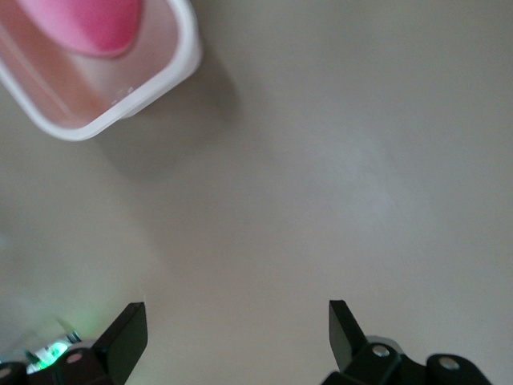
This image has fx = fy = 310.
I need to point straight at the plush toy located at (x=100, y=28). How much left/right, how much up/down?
7.9 inches left / 9.9 inches up.
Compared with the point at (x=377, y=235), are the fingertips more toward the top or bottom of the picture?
Bottom.
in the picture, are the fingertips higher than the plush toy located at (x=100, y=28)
No.
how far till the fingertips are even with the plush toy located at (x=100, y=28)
Approximately 11.2 inches.
